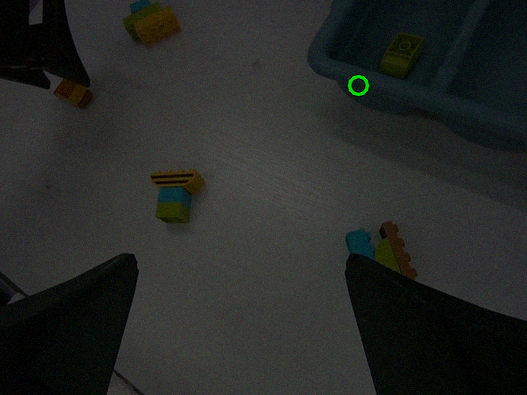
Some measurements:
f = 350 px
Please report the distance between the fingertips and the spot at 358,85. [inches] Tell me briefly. The gap from the gripper tips to the spot at 358,85 is around 10.8in.
